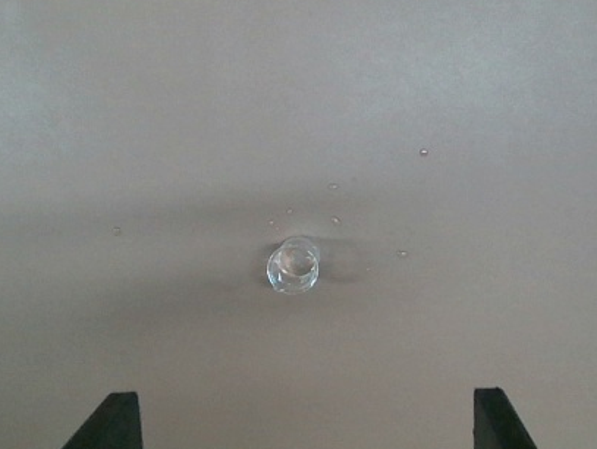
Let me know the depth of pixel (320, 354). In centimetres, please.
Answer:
64.1
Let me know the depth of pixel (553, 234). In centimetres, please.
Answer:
59.0
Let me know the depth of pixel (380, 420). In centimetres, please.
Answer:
64.8
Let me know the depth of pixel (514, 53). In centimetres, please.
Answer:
56.1
